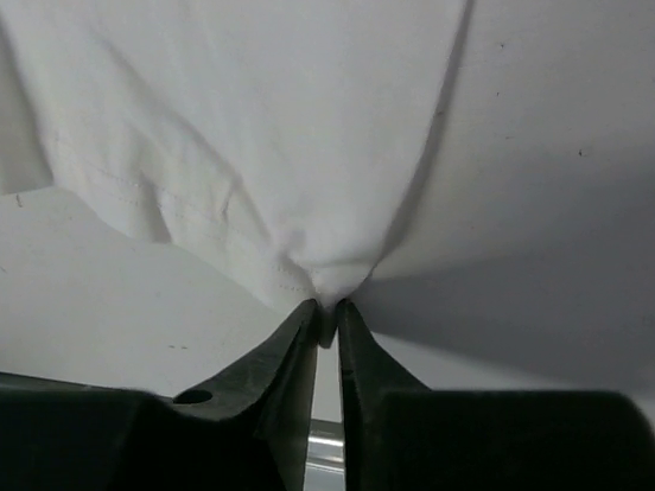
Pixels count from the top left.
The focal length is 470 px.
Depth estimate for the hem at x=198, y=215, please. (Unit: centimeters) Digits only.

15.2

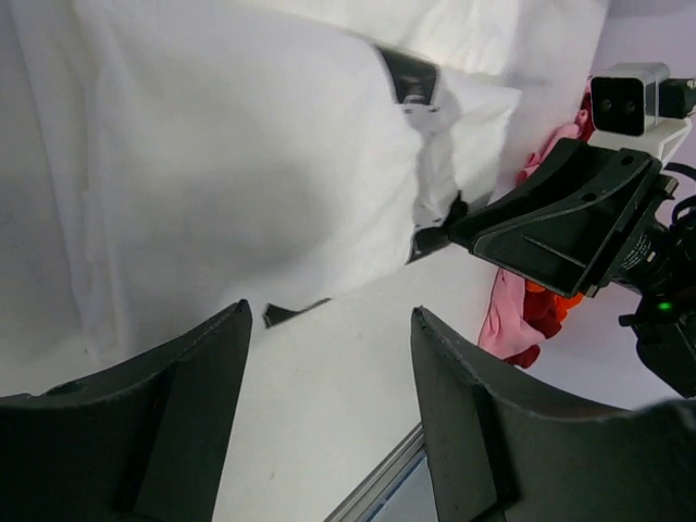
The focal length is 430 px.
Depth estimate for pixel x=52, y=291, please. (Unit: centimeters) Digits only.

13.6

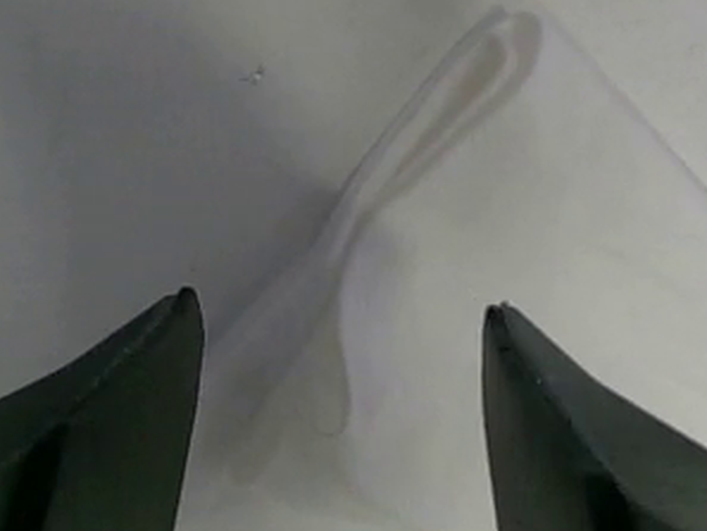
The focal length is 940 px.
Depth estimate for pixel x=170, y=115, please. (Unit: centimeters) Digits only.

17.3

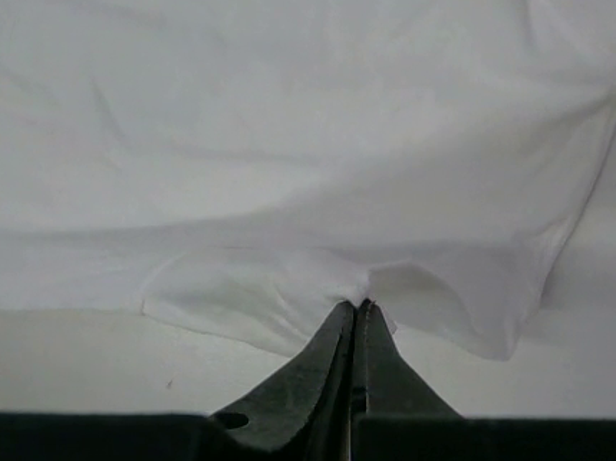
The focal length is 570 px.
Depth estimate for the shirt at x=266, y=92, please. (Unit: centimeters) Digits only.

32.5

